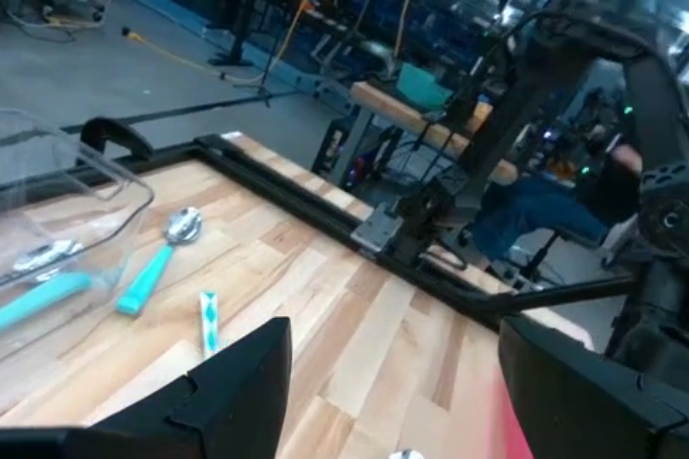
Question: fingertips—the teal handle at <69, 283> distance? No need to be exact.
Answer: The straight-line distance between the gripper tips and the teal handle at <69, 283> is 15 in.

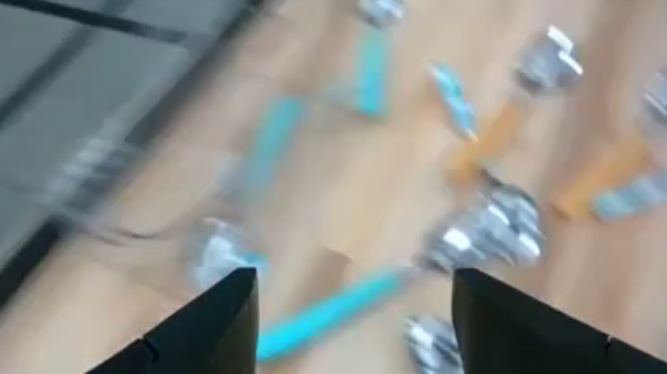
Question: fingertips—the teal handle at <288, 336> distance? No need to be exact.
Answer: The straight-line distance between the gripper tips and the teal handle at <288, 336> is 11 in.

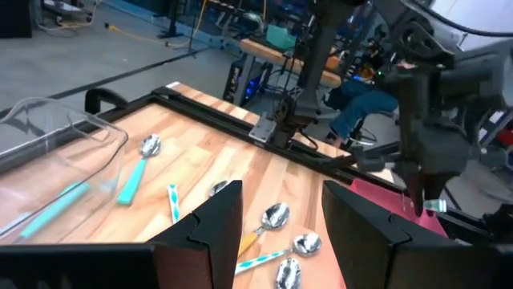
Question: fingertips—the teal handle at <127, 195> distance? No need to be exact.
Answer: The straight-line distance between the gripper tips and the teal handle at <127, 195> is 15 in.

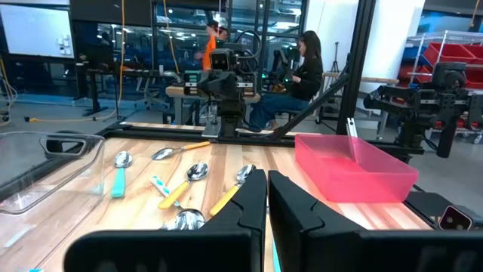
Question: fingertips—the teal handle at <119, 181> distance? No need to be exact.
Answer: The straight-line distance between the gripper tips and the teal handle at <119, 181> is 17 in.

